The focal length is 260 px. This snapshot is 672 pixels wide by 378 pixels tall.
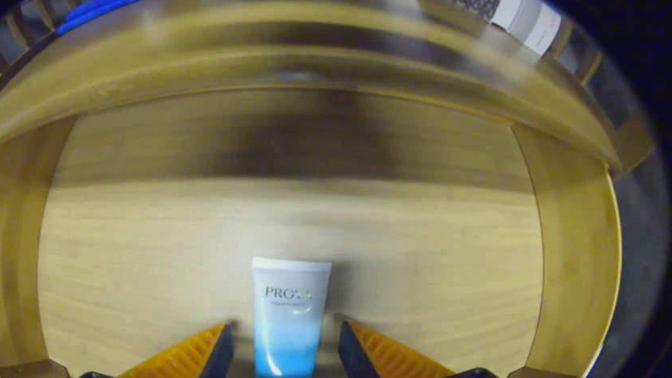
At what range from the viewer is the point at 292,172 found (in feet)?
0.585

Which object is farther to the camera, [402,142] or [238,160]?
[402,142]

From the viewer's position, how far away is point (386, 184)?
18.8cm

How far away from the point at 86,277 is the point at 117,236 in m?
0.054

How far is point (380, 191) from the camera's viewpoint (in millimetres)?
185

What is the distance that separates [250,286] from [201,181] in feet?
0.299

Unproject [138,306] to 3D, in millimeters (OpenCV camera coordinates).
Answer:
(-137, 91, 123)

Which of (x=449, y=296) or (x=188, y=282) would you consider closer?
(x=188, y=282)

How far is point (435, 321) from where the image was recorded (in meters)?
0.157

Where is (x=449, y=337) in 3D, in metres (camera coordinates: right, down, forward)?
(0.095, 0.122, 0.152)

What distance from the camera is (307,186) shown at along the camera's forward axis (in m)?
0.177

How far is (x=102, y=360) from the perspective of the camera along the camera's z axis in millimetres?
90

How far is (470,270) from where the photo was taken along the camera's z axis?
0.176 metres

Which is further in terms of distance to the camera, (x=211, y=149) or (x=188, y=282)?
(x=211, y=149)

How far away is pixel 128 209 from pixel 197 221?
0.201 feet

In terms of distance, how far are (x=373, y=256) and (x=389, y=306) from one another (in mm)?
42

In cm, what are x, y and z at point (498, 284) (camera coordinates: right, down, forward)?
(14.6, 8.3, 17.4)

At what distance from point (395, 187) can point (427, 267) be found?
7.1 cm

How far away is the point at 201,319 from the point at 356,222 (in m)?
0.130

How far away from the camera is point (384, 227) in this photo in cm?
17.8

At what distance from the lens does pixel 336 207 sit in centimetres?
17.6
